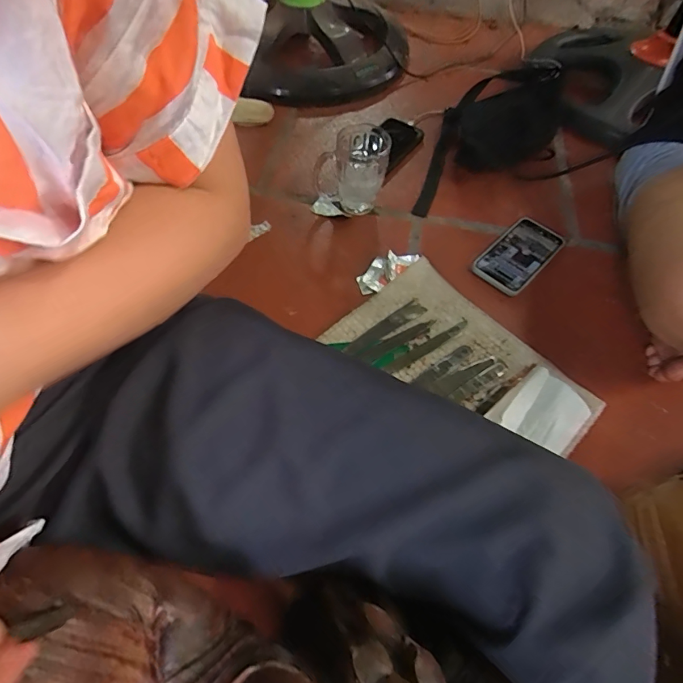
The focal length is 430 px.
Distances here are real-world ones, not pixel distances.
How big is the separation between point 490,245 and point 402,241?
0.131 metres

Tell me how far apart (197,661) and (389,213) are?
622 millimetres

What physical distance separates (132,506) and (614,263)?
64.7 centimetres

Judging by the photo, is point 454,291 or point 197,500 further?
point 454,291

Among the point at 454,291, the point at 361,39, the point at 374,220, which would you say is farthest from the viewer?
the point at 361,39

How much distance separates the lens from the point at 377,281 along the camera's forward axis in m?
0.607

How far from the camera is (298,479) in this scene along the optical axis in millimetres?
252

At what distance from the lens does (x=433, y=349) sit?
0.559 metres

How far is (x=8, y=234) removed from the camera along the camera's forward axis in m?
0.145

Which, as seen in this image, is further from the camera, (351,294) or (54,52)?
(351,294)

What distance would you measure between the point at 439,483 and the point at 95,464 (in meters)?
0.195

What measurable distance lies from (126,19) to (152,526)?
10.12 inches

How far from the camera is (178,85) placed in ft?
0.615

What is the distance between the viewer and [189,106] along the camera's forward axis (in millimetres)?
199

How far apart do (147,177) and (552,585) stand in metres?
0.293

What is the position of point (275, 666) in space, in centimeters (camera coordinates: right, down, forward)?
(-3.1, 15.3, 20.4)

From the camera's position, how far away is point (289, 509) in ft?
0.824

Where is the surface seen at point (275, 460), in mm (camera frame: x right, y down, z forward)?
(-39, 70, 255)

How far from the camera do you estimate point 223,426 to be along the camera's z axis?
260 mm

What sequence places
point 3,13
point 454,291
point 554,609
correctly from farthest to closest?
1. point 454,291
2. point 554,609
3. point 3,13

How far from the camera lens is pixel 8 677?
176mm

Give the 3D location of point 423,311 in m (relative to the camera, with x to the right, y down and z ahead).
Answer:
(0.112, -0.041, 0.592)

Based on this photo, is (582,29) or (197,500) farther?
(582,29)
